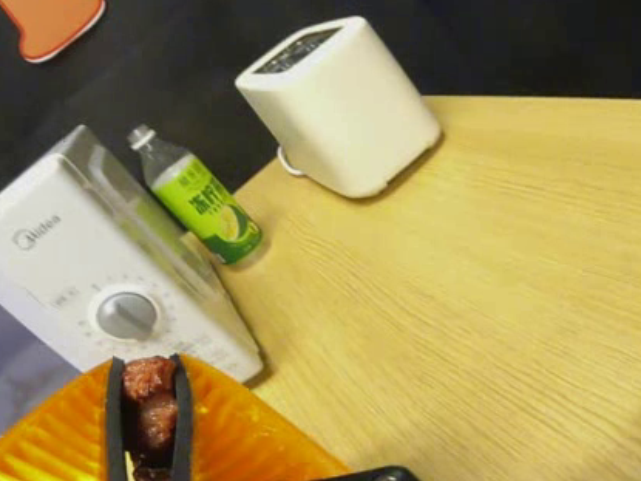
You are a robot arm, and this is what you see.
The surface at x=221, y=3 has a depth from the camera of 70.0 centimeters.
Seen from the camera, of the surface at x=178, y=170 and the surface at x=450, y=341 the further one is the surface at x=178, y=170.
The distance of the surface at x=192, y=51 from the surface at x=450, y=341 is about 63.7 centimeters.
